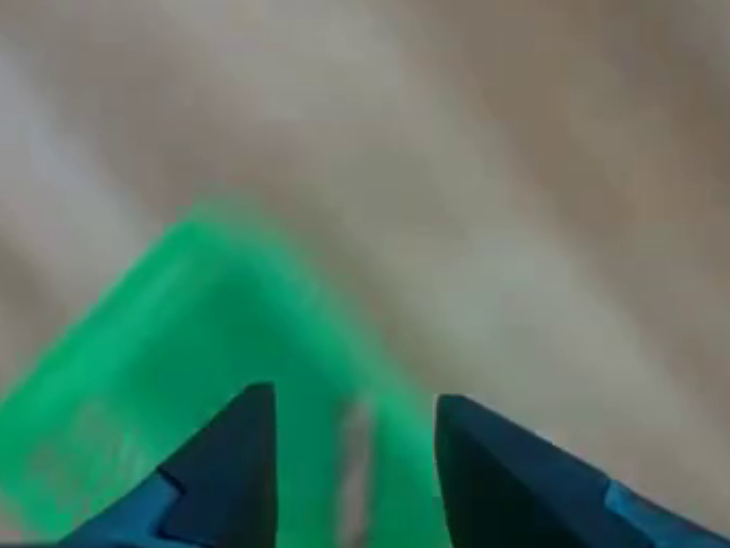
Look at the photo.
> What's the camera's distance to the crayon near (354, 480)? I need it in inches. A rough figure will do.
9 in
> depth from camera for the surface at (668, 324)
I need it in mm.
218 mm
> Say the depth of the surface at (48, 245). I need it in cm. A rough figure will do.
24 cm
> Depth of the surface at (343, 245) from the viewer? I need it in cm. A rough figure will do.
22 cm
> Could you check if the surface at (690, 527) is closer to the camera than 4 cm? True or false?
false
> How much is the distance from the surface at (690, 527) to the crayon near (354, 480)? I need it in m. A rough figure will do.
0.18 m
